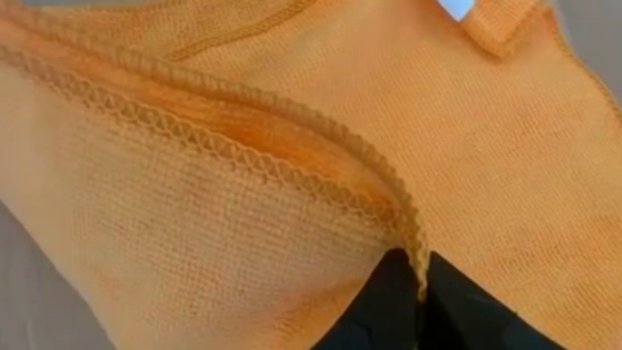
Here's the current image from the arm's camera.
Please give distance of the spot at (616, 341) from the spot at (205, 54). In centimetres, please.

18.6 cm.

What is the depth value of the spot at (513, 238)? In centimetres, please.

18.1 cm.

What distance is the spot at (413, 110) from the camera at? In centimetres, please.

20.3 cm.

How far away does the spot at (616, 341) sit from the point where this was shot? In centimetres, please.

16.5 cm.

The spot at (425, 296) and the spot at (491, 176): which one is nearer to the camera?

The spot at (425, 296).

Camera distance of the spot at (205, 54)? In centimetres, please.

20.1 cm.

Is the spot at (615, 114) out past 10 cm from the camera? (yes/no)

Yes.

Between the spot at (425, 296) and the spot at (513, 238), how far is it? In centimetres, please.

11.1 cm.

